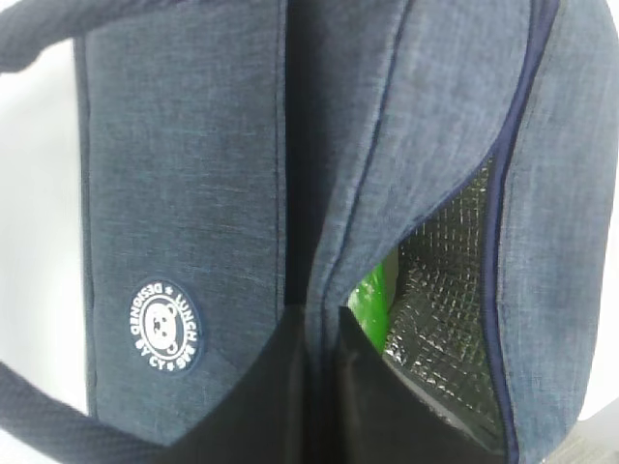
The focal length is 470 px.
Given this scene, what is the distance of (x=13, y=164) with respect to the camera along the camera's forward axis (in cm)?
22.7

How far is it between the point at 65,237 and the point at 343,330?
0.627ft

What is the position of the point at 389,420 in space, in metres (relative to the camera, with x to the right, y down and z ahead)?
(0.012, 0.030, 0.071)

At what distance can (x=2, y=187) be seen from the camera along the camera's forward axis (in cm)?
22.5

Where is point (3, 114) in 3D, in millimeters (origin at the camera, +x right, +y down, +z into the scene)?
(-142, -47, 223)

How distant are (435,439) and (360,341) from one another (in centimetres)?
3.3

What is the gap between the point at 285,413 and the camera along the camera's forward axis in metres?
0.075

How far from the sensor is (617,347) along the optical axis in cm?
59.5

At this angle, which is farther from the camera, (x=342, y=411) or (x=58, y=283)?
(x=58, y=283)

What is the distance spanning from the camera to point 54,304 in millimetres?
242

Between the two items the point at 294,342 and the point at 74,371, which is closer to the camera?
the point at 294,342

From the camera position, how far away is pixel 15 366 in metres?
0.234

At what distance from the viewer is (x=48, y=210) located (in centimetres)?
23.7

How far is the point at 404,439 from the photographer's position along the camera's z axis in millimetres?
66

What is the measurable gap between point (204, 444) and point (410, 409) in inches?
1.24

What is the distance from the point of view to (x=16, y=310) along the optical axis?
0.762 ft

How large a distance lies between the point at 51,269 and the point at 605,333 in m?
0.596

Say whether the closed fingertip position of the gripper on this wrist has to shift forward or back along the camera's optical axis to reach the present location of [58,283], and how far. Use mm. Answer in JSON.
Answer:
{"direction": "forward", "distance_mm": 121}

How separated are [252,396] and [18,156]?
0.205m

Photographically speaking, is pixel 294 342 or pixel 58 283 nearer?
pixel 294 342

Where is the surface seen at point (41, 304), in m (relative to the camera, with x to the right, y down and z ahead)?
(-0.133, 0.044, 0.238)

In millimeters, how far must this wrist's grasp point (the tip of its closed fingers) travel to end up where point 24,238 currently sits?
180

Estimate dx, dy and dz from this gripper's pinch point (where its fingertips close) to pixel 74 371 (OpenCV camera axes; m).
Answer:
(-0.124, 0.049, 0.129)
